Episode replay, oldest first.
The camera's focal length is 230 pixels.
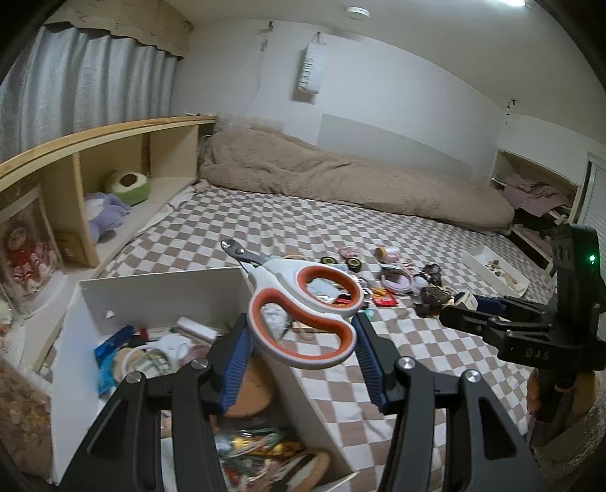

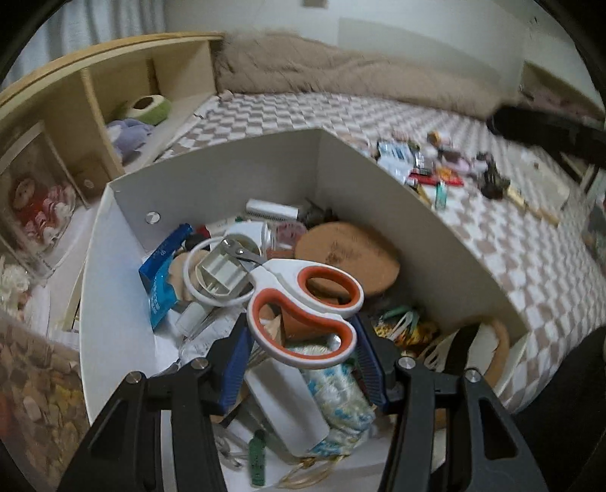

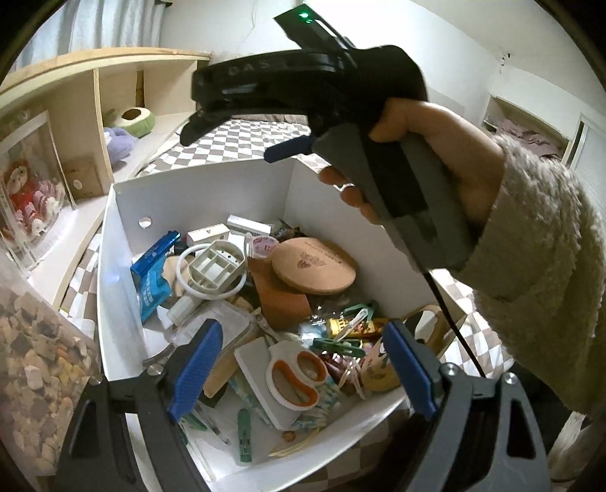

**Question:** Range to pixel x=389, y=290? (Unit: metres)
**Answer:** Roughly 0.248 m.

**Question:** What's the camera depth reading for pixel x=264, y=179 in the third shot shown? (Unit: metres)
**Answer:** Close to 0.324 m.

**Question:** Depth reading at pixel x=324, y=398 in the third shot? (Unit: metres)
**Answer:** Somewhere near 0.188 m.

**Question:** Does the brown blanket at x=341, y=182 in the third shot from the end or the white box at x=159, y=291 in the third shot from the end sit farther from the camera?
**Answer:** The brown blanket is further.

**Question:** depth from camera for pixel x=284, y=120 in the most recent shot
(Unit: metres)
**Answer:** I'd say 0.888 m.

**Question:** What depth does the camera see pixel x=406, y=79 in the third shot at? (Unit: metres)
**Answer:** 0.080 m, roughly.

